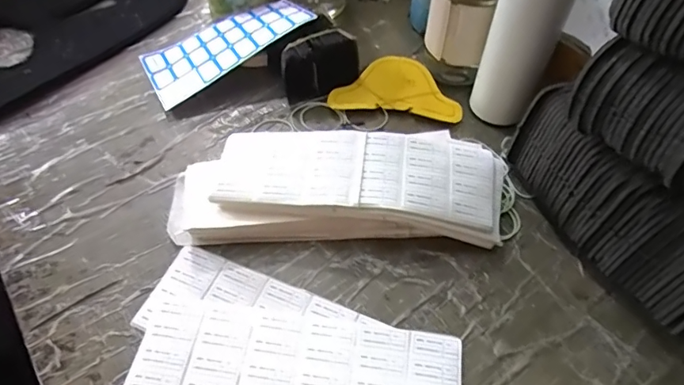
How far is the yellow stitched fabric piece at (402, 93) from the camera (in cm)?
56.7
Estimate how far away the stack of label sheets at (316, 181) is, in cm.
46.1
